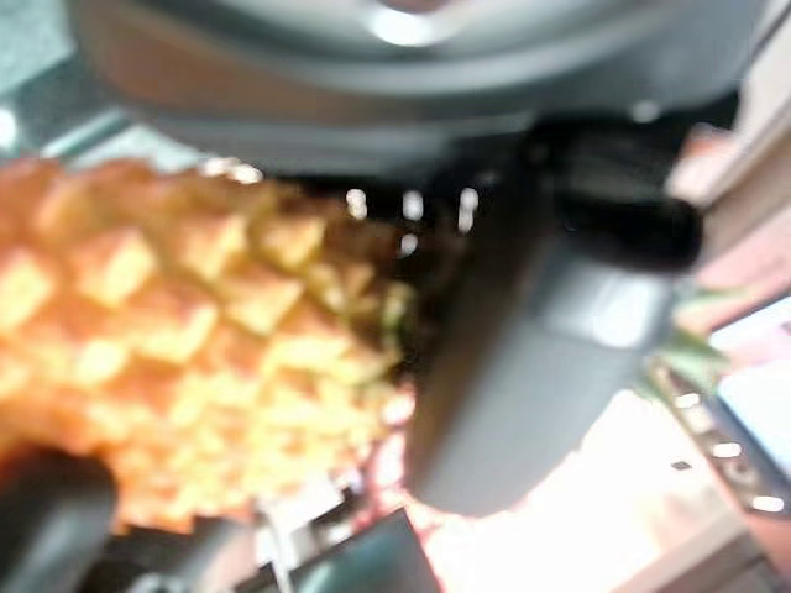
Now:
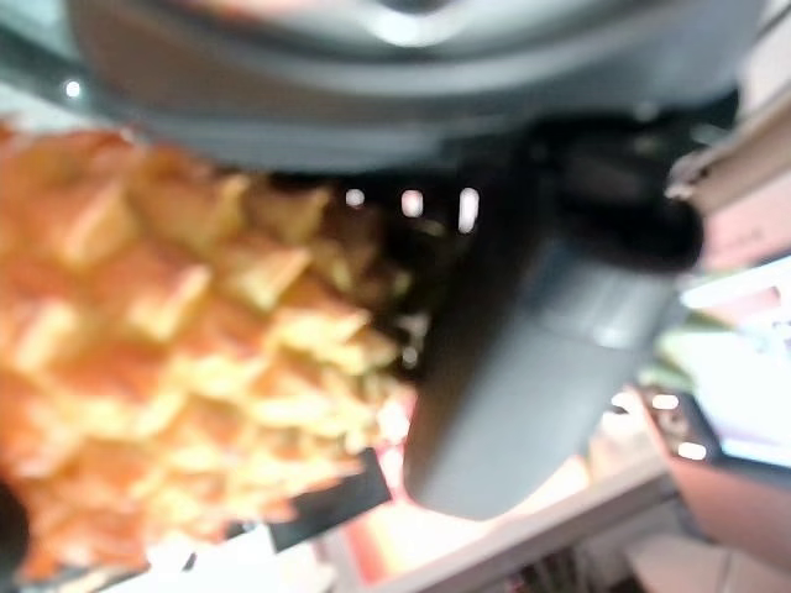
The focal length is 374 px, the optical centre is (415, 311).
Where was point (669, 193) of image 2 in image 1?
on the gripper
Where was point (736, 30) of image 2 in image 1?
on the gripper
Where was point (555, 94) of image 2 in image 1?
on the gripper
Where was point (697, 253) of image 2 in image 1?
on the gripper
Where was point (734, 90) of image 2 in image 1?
on the gripper
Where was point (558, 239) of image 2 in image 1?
on the gripper
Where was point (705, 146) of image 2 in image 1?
on the gripper
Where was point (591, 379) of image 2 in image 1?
on the gripper
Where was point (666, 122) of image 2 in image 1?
on the gripper
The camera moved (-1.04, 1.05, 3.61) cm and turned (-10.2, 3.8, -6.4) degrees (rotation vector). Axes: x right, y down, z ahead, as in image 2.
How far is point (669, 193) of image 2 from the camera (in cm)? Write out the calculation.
In image 1: it moves with the camera, so can't triangulate
Depth by eye ≈ 5.3 cm
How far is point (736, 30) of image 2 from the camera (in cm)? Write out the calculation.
In image 1: it moves with the camera, so can't triangulate
Depth by eye ≈ 4.3 cm
